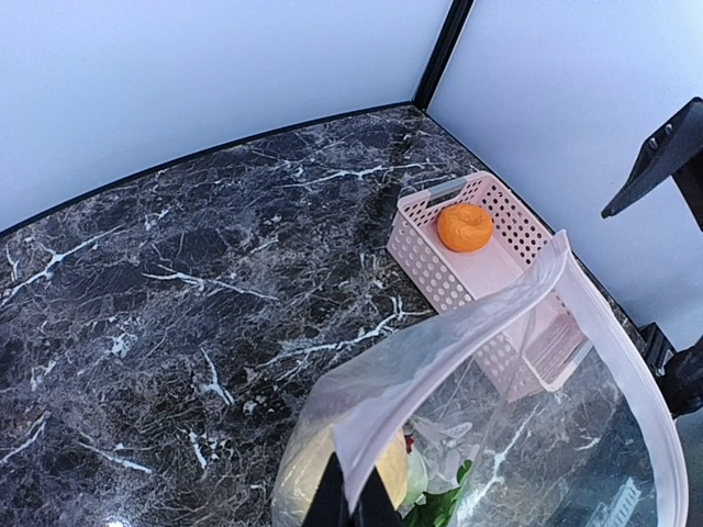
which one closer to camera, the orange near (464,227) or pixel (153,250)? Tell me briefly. Weighing the orange near (464,227) against pixel (153,250) for camera distance, the nearer is pixel (153,250).
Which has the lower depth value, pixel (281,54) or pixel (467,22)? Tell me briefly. Comparing pixel (281,54) and pixel (467,22), the smaller distance from the camera belongs to pixel (281,54).
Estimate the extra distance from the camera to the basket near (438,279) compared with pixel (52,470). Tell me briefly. The basket near (438,279) is more remote from the camera than pixel (52,470) by 18.1 centimetres.
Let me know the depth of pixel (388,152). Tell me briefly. From the viewpoint of this photo, pixel (388,152) is 65.6 centimetres away.
